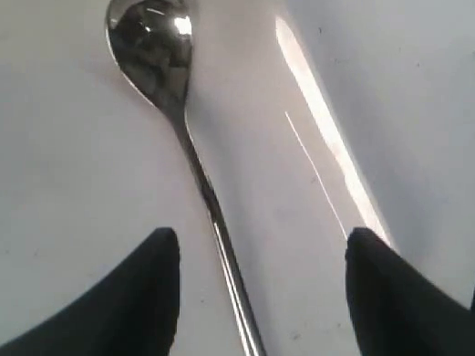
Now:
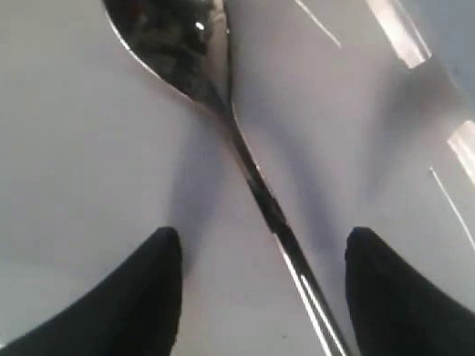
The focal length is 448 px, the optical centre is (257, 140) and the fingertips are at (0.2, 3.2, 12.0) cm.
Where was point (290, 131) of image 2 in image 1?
[224, 138]
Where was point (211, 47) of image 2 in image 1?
[180, 70]
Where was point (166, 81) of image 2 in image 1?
[140, 90]
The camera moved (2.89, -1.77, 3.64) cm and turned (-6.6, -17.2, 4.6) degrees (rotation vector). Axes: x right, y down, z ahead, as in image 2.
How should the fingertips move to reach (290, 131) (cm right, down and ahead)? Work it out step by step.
In image 1: (224, 138)
Lens distortion: small
Without the rotation = (224, 138) rotated by (6.6, 17.2, -4.6) degrees = (358, 82)
Disparity in x = 358 - 290 = 68 px
Pixels from centre = 358 - 257 = 101 px
Depth = (focal length * move right - pixels from centre * move ahead) / disparity = (448 * 2.89 - 101 * 3.64) / 68 = (1294.72 - 367.64) / 68 = 927.08 / 68 = 13.6 cm
Right of the camera = (x - centre x) * depth / focal length = (290 - 257) * 13.6 / 448 = 1.0 cm
Down from the camera = (y - centre y) * depth / focal length = (131 - 140) * 13.6 / 448 = -0.3 cm
From the fingertips = (right, down, depth) - fingertips = (1.0, -0.3, 13.6) - (0.2, 3.2, 12.0) = (0.8, -3.5, 1.6) cm
Is that point where the fingertips would close? no
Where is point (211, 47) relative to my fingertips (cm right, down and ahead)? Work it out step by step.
In image 1: (180, 70)
Lens distortion: small
Without the rotation = (180, 70) rotated by (6.6, 17.2, -4.6) degrees = (308, 18)
Disparity in x = 308 - 211 = 97 px
Pixels from centre = 308 - 257 = 51 px
Depth = (focal length * move right - pixels from centre * move ahead) / disparity = (448 * 2.89 - 51 * 3.64) / 97 = (1294.72 - 185.64) / 97 = 1109.08 / 97 = 11.4 cm
Right of the camera = (x - centre x) * depth / focal length = (211 - 257) * 11.4 / 448 = -1.2 cm
Down from the camera = (y - centre y) * depth / focal length = (47 - 140) * 11.4 / 448 = -2.4 cm
From the fingertips = (right, down, depth) - fingertips = (-1.2, -2.4, 11.4) - (0.2, 3.2, 12.0) = (-1.4, -5.6, -0.6) cm
Is that point where the fingertips would close? no
